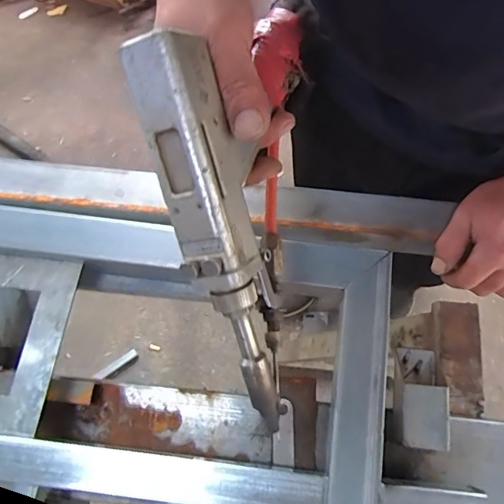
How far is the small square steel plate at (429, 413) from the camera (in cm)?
37.7
